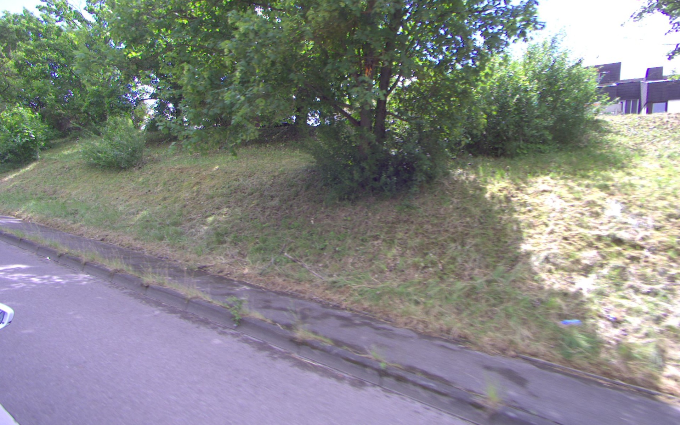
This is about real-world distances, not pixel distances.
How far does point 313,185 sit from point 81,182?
10982 mm

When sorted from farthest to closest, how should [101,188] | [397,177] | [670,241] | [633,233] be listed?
[101,188]
[397,177]
[633,233]
[670,241]

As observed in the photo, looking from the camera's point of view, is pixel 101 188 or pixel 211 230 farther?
pixel 101 188

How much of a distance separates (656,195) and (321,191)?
23.4ft

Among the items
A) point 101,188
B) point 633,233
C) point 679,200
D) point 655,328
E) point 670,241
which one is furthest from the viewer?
point 101,188

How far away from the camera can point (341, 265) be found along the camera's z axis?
264 inches

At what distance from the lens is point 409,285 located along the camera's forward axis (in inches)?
232

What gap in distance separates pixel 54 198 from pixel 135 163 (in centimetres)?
309

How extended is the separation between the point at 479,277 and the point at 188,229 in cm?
723

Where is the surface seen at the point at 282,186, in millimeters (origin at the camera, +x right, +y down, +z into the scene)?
(-1769, -1009, 10445)

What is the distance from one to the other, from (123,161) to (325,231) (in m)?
11.4

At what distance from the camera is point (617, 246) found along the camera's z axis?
5.56 meters

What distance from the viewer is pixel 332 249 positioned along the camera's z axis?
7158 mm

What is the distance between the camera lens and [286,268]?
268 inches

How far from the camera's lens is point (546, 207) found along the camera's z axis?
687cm

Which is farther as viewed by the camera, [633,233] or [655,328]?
[633,233]

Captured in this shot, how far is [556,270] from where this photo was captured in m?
5.52

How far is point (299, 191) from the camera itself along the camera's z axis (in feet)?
32.8

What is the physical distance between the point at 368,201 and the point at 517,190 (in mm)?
3347

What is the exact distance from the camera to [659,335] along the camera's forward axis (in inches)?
164

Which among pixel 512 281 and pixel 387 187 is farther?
pixel 387 187

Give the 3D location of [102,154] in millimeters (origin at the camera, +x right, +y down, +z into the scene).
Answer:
(-11164, -3039, 16315)

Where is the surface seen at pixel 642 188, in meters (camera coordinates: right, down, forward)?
(5.94, -0.64, 6.90)
